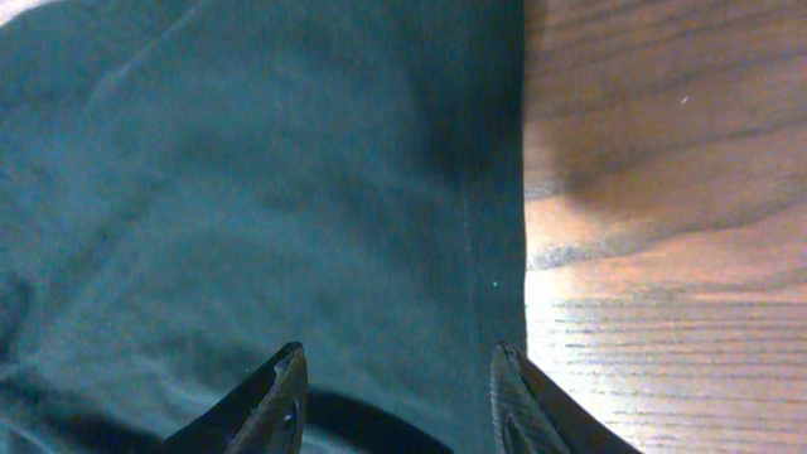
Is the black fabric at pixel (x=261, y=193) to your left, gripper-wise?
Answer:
yes
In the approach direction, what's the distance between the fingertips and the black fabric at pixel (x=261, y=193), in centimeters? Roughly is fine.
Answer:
9
